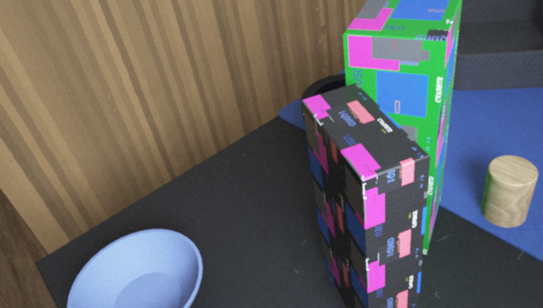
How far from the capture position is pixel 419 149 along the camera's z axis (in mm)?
238

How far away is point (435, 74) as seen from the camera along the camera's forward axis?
280mm

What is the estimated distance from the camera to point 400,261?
0.28 meters

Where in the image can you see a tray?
(512, 32)

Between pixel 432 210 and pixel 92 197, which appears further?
pixel 92 197

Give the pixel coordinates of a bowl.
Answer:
(138, 280)

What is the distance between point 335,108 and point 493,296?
0.681 ft

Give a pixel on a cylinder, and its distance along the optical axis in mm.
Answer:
(508, 190), 372 mm

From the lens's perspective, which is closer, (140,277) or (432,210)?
(432,210)

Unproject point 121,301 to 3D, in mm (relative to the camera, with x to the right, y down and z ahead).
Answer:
(-129, 128, 403)

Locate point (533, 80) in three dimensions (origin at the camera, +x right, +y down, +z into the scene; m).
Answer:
(0.311, -0.087, 0.538)

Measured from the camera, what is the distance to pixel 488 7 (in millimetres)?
665

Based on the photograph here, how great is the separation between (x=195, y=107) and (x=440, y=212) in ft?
1.90

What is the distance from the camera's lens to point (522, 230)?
39.4 cm

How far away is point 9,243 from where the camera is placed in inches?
71.06

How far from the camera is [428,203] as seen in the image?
0.35m

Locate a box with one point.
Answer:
(368, 203)

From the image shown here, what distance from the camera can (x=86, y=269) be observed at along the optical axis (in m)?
0.40

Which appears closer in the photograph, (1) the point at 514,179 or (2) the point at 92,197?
(1) the point at 514,179

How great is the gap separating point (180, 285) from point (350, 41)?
25.4 centimetres

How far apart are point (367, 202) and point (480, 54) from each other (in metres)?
0.38
